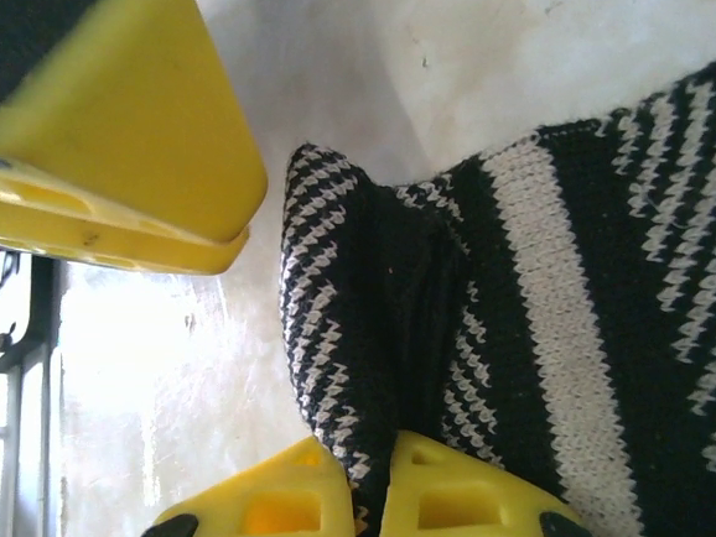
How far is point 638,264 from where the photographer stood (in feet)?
0.242

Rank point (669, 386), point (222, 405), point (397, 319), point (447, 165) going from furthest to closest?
point (222, 405) > point (447, 165) > point (397, 319) > point (669, 386)

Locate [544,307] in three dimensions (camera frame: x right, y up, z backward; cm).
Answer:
(3.1, -0.6, -8.0)

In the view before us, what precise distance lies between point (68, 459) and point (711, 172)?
0.224 meters

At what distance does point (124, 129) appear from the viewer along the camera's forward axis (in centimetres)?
6.3

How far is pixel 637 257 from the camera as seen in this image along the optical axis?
74 millimetres

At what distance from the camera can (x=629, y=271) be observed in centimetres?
7.4

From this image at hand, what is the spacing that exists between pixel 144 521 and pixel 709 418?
157 mm

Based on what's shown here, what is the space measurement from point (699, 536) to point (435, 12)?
121mm

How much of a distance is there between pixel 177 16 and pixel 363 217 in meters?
0.045

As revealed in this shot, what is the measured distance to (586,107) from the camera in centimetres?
9.6

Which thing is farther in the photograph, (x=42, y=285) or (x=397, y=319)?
(x=42, y=285)

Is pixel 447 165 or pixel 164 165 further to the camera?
pixel 447 165

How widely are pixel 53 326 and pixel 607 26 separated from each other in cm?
24.3

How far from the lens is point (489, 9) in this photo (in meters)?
0.115

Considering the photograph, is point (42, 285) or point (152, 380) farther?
point (42, 285)

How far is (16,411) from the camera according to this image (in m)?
0.231

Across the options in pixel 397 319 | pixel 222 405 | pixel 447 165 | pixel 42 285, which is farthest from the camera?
pixel 42 285

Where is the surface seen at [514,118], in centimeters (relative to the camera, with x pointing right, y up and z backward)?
(3.3, 3.2, -10.5)

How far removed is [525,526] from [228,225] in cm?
6.3

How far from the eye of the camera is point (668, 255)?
0.072 meters

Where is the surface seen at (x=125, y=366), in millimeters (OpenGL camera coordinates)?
(-86, -36, -178)

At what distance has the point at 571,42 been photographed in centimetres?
10.1
